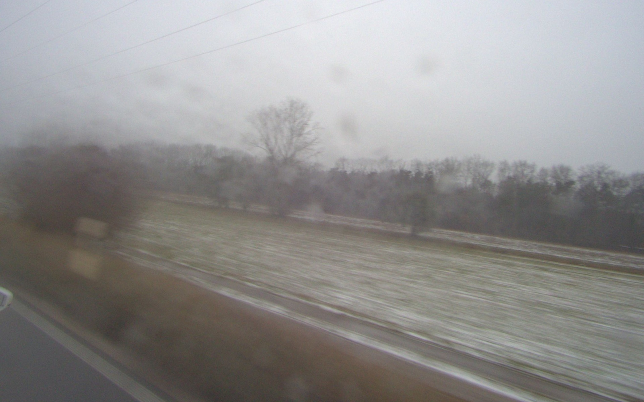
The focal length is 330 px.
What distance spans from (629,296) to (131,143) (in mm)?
35240

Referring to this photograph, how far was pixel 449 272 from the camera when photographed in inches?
1076

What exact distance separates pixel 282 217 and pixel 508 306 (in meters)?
52.8

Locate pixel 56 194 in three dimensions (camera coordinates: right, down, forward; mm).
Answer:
(-8116, -460, 10057)

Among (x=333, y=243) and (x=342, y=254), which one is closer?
(x=342, y=254)

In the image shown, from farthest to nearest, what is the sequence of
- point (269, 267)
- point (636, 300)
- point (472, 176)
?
point (636, 300)
point (269, 267)
point (472, 176)

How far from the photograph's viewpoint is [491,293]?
68.1 ft

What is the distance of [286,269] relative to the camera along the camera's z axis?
21048 mm

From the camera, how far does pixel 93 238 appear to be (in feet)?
15.7

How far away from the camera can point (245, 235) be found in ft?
120

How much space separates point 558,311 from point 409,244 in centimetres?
2849

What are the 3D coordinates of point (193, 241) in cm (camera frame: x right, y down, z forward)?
(-1092, 253, 2770)

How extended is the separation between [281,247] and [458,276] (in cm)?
1523

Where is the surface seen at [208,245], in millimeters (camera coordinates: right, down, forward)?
(-9283, 2723, 26802)

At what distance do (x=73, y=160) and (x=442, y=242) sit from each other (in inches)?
2085

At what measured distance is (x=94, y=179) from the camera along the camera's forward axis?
30.9ft

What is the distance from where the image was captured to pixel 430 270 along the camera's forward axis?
27.5m

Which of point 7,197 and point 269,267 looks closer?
point 7,197

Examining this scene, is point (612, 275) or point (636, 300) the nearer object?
point (636, 300)

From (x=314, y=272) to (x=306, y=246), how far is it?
1232 cm

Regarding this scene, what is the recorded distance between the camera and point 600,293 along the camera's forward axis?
85.7 feet

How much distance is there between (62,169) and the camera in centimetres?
941

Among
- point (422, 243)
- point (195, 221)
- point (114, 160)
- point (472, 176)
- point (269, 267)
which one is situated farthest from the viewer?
point (422, 243)
